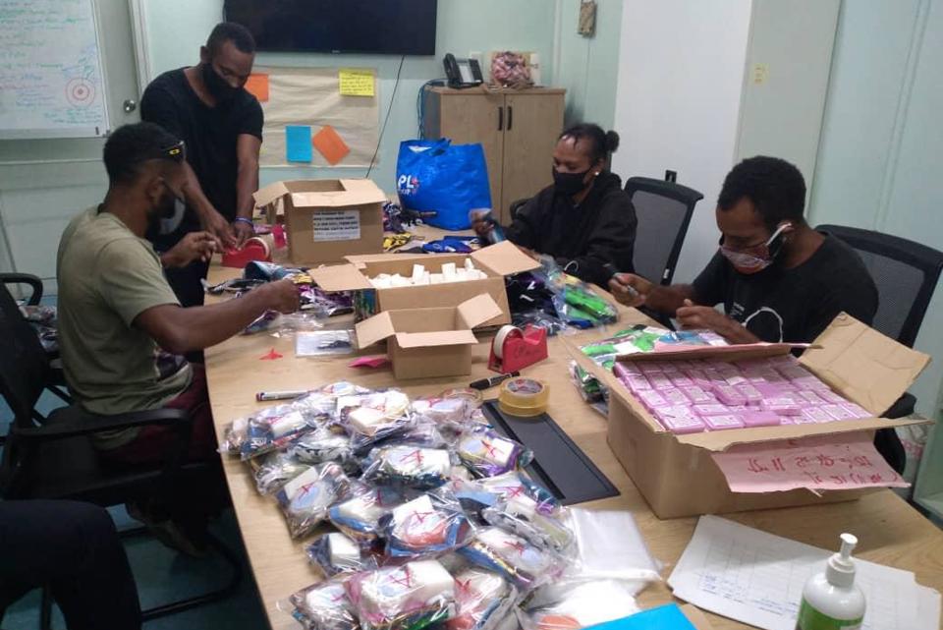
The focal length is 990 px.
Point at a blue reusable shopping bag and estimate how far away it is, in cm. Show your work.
Location: (443, 180)
Endpoints: (399, 155), (490, 206)
Apparent span = √((490 - 399)² + (206 - 155)²) = 104 px
True span ≈ 37.3 cm
Distance from the camera = focal length · true span / apparent span = 990 · 37.3 / 104 = 355.1 cm
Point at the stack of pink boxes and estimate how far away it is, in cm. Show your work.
Location: (733, 394)
Endpoints: (615, 374), (872, 414)
Apparent span = √((872 - 615)² + (414 - 374)²) = 260 px
True span ≈ 43.8 cm
Distance from the camera = focal length · true span / apparent span = 990 · 43.8 / 260 = 166.8 cm
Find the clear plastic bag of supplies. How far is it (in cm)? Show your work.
Location: (513, 558)
Endpoints: (470, 543), (559, 575)
Apparent span = √((559 - 470)² + (575 - 543)²) = 95 px
True span ≈ 13.5 cm
Distance from the camera = focal length · true span / apparent span = 990 · 13.5 / 95 = 140.7 cm
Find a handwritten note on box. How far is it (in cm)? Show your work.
Location: (807, 465)
Endpoints: (717, 465), (888, 465)
Apparent span = 888 - 717 = 171 px
True span ≈ 26.9 cm
Distance from the camera = focal length · true span / apparent span = 990 · 26.9 / 171 = 155.7 cm
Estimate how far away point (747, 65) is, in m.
3.28
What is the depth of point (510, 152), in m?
4.98
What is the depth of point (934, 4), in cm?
304.1
